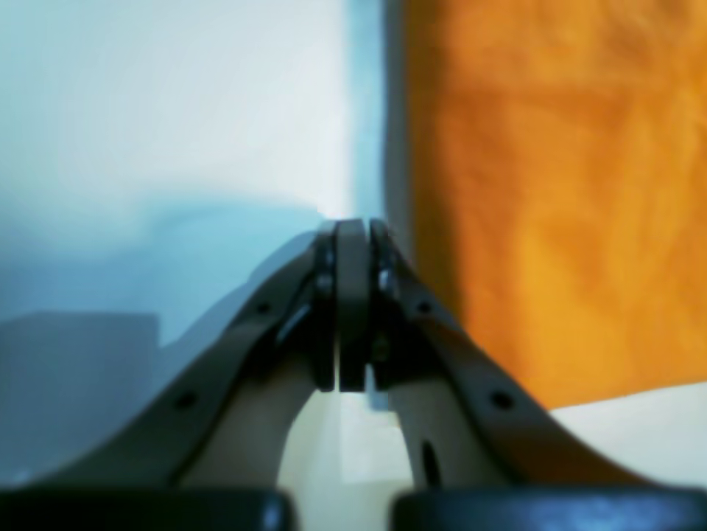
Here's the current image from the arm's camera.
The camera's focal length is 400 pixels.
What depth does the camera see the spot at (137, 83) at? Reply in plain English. The distance from the camera to the spot at (137, 83) is 10.0 cm.
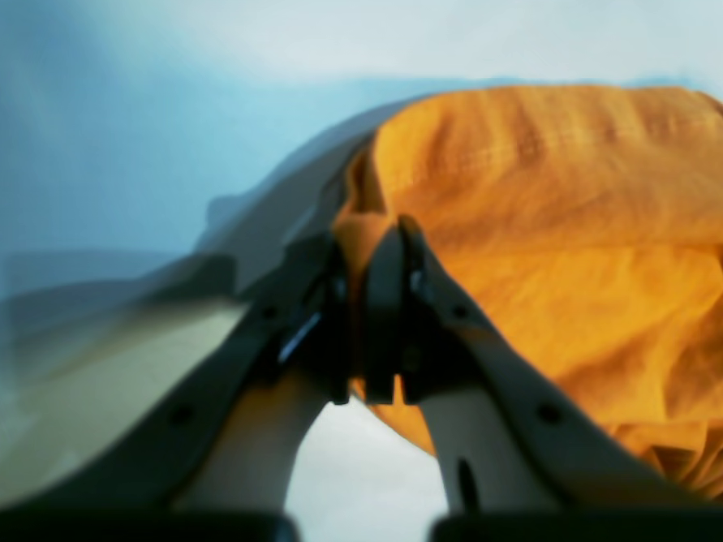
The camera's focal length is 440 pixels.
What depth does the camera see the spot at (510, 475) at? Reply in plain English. The distance from the camera to the spot at (510, 475) is 6.0 cm.
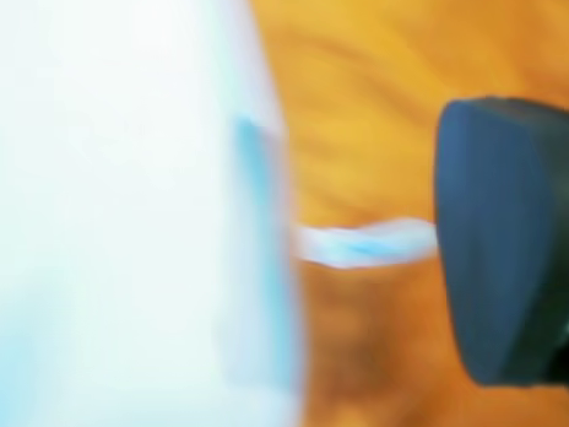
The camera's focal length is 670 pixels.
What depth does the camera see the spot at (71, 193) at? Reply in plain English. The distance from the camera to the spot at (71, 193) is 22.1 cm.
